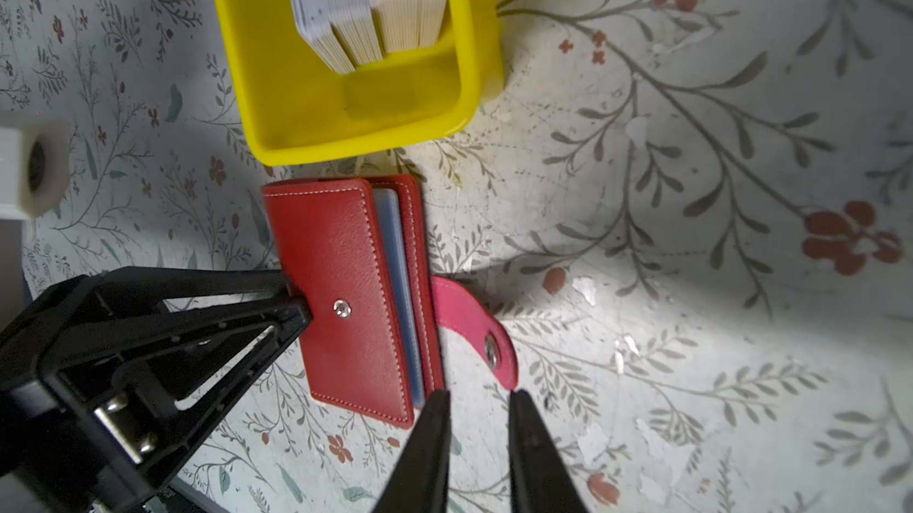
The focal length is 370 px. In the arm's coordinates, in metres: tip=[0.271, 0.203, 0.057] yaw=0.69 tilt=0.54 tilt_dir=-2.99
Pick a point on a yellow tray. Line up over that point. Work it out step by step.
Yellow tray: at (315, 114)
Where the gripper would land: (545, 324)
Offset right in the image ≈ -0.091 m
Offset up in the image ≈ 0.072 m
Image right, in the arm's axes = (cos(yaw), sin(yaw)) = (cos(0.69), sin(0.69)) = (0.771, 0.637)
Image up, in the arm's axes = (-sin(yaw), cos(yaw)) = (-0.637, 0.771)
Move = offset right × image right + offset up × image up = -0.091 × (0.771, 0.637) + 0.072 × (-0.637, 0.771) = (-0.116, -0.002) m
New position = tip + move = (0.271, 0.203) + (-0.116, -0.002) = (0.155, 0.201) m
Length of the move = √((-0.116)² + (-0.002)²) = 0.116 m
Lined up already (within 0.02 m)? 0.116 ≥ 0.02, so no
